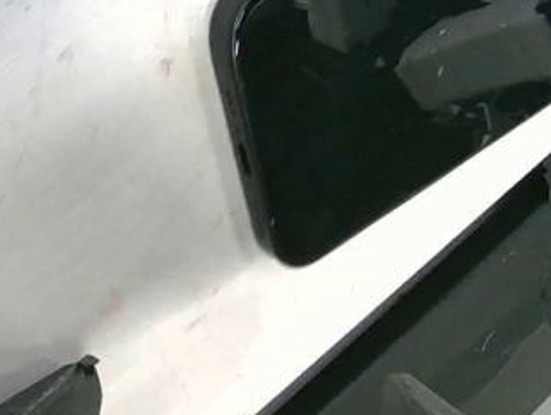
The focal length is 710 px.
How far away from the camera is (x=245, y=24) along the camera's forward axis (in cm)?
14.1

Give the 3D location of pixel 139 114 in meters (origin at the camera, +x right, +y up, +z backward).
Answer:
(-0.026, 0.018, -0.140)

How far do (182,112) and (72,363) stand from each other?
5.6 centimetres

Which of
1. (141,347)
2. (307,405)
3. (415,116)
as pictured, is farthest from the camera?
(307,405)

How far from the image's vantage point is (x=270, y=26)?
145mm

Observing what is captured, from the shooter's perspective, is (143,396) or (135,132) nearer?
(135,132)

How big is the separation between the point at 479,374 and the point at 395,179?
136 mm

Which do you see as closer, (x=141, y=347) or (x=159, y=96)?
(x=159, y=96)

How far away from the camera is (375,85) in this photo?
17.1 centimetres

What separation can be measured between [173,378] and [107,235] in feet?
0.154

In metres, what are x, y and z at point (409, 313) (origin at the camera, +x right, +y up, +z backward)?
(0.046, -0.036, -0.240)

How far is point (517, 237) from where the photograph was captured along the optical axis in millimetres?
266

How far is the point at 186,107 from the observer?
5.74 inches

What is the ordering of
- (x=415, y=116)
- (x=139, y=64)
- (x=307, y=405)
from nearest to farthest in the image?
(x=139, y=64)
(x=415, y=116)
(x=307, y=405)

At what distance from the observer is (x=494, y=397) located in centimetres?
30.6

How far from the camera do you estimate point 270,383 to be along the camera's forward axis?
19.9cm

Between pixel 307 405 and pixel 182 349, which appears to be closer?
pixel 182 349

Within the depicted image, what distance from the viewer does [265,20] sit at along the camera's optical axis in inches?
5.67

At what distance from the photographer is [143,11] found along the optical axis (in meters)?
0.132

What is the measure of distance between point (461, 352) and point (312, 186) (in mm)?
133

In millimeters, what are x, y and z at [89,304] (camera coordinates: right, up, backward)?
(-39, -20, -148)

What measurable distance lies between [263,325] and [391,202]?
4.7 cm
